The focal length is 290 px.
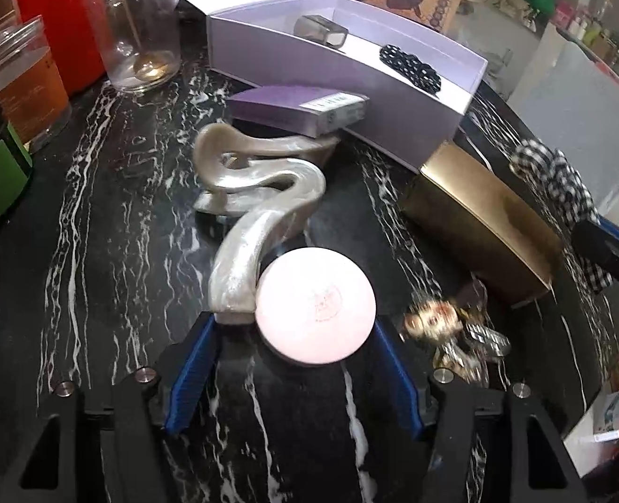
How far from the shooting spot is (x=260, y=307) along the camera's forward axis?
10.1cm

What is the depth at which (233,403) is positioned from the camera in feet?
0.35

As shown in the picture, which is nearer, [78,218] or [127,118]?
[78,218]

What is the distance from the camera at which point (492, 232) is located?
128mm

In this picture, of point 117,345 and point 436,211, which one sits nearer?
point 117,345

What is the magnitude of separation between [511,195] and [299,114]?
0.13 metres

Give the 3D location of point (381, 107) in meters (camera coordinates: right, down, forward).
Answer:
(0.049, -0.094, 0.169)

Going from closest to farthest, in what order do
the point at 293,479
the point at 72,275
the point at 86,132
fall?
1. the point at 293,479
2. the point at 72,275
3. the point at 86,132

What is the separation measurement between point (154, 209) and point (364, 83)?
152 millimetres

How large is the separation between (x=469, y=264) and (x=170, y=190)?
0.605ft

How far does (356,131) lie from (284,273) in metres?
0.14

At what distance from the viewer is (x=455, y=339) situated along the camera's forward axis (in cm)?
10.7

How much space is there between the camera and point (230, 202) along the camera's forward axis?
130mm

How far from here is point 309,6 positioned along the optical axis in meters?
0.26

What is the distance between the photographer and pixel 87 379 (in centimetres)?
9.7

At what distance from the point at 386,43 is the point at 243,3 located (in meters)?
0.20

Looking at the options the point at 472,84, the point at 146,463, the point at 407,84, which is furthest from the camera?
the point at 472,84

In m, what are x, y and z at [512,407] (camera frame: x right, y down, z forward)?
(0.058, 0.044, 0.058)

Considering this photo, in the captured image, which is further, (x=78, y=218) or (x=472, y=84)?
(x=472, y=84)

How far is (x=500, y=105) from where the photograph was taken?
30.9 cm

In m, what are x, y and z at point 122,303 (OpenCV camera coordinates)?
(-0.091, 0.026, 0.119)

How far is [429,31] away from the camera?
0.26m

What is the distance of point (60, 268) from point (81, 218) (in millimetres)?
35
